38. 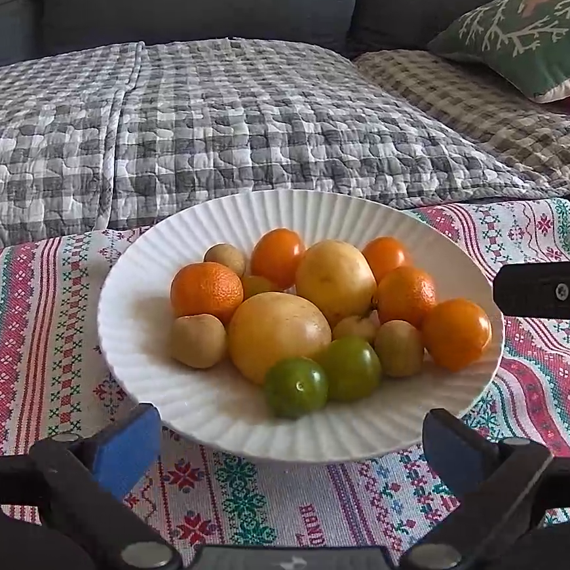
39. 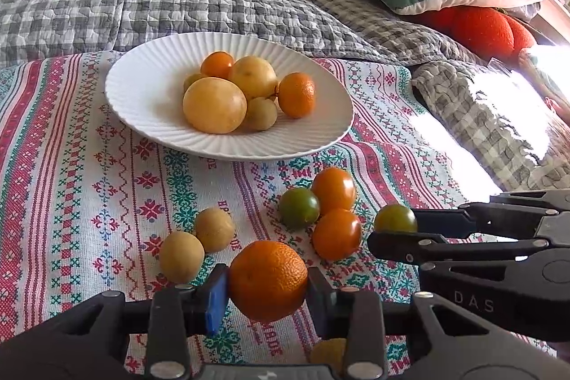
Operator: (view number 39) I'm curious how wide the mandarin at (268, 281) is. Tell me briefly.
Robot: About 0.034 m.
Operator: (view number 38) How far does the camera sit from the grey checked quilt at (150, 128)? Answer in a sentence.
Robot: I'd say 0.380 m.
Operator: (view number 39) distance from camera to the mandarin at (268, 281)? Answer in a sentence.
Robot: The camera is 0.131 m from the mandarin at (268, 281).
